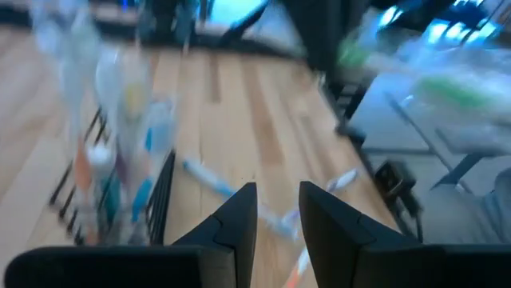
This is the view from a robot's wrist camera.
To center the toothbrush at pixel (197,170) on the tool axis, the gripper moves 0.094 m to the left and 0.100 m down.
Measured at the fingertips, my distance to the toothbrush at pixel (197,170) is 0.269 m.
